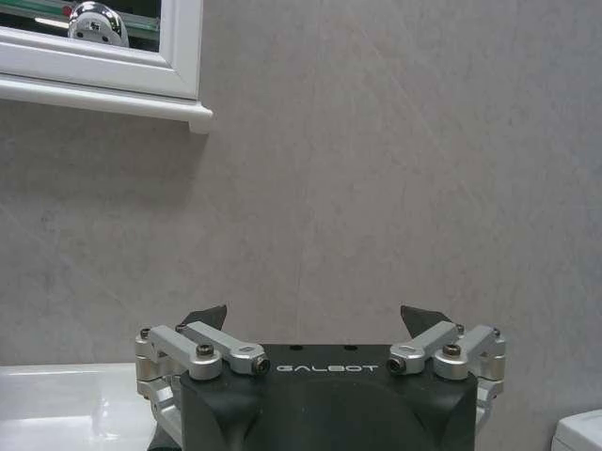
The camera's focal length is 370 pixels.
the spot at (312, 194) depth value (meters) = 0.598
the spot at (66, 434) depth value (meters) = 0.484
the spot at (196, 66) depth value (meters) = 0.437
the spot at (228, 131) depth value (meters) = 0.556
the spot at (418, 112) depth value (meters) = 0.628
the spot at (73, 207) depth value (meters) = 0.515
